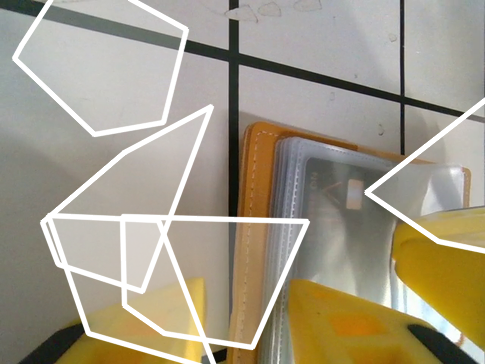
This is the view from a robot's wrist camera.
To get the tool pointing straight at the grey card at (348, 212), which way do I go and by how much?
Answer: 3.9 centimetres right, 1.3 centimetres up
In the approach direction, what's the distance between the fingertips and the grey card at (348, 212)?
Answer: 2.7 centimetres
